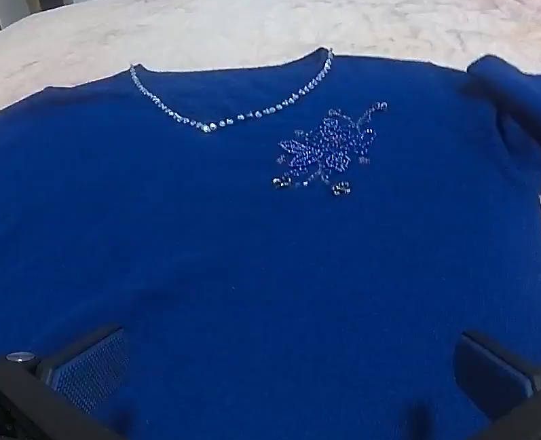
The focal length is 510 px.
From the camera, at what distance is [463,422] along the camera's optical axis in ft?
0.42

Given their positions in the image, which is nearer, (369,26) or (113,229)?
(113,229)

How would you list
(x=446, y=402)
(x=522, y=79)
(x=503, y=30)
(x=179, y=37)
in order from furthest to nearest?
(x=179, y=37), (x=503, y=30), (x=522, y=79), (x=446, y=402)

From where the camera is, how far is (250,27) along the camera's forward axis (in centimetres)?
46.1

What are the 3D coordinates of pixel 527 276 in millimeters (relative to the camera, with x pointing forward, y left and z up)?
(169, -94, -21)

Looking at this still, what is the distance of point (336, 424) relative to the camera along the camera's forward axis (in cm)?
14.2

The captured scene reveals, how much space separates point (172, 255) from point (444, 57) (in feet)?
0.85

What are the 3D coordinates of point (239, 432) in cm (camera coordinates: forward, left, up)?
(14.4, 1.0, -6.4)

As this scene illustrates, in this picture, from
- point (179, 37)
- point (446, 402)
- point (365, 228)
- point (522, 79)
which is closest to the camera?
point (446, 402)

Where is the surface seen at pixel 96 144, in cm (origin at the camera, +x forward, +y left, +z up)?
(29.7, 10.7, 4.6)

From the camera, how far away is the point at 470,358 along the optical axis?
10.7 cm

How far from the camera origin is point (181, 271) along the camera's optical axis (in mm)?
205

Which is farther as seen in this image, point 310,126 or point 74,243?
point 310,126

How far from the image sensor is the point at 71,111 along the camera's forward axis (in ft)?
1.14

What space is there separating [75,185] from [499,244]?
0.704 feet

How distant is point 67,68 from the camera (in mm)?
454

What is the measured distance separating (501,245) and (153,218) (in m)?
0.15

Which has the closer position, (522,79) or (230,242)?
(230,242)

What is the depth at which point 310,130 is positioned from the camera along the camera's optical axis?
27.5 centimetres

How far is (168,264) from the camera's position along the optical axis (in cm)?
20.9

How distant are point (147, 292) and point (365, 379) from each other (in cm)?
9.3

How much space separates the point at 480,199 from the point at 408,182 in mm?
34

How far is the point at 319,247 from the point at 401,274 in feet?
0.12
